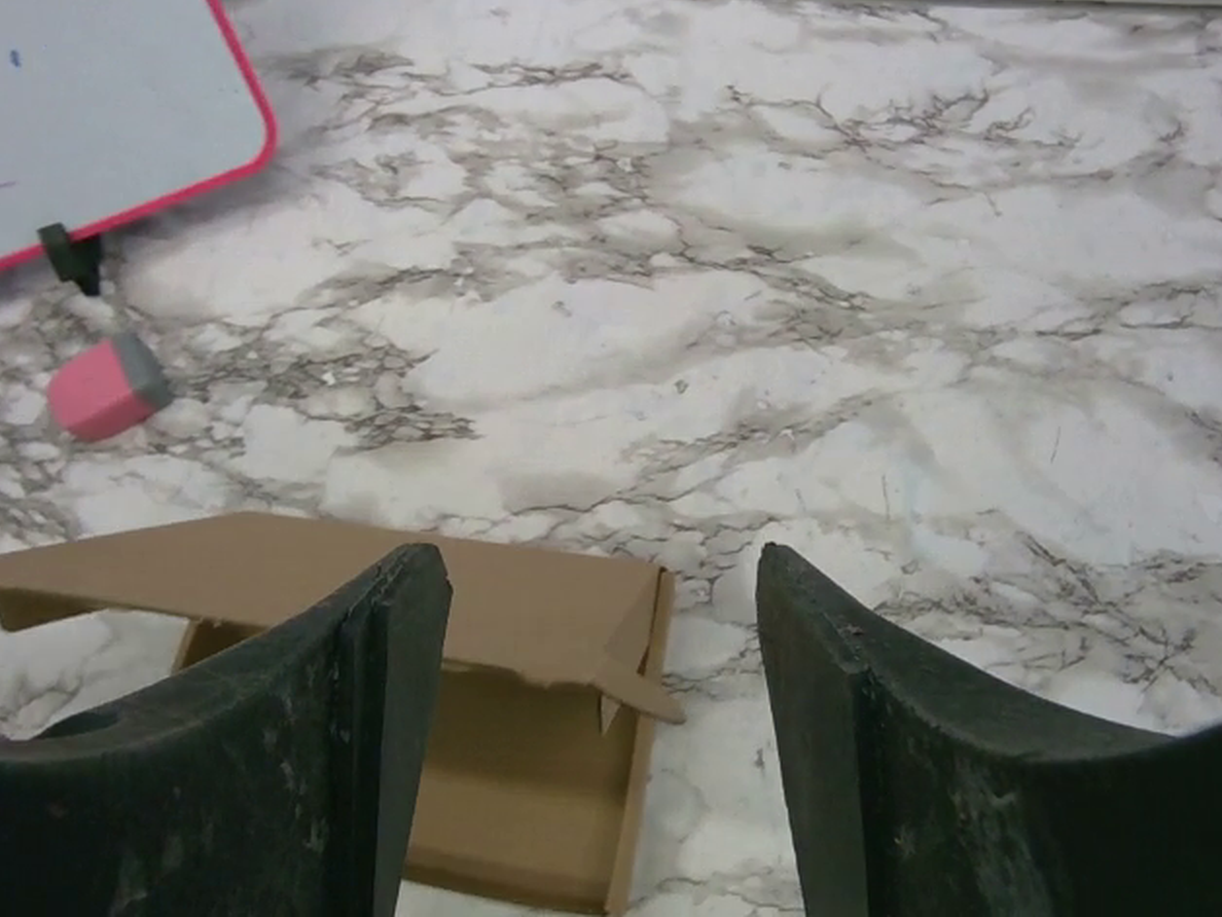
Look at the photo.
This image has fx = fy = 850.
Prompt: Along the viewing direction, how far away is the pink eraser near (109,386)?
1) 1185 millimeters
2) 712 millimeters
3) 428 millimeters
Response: 3)

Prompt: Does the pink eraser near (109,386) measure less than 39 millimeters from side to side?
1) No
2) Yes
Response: 1)

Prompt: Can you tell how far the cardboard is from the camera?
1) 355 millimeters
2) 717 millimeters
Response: 1)

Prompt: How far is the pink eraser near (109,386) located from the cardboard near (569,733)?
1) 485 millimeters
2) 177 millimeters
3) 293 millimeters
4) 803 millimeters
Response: 3)

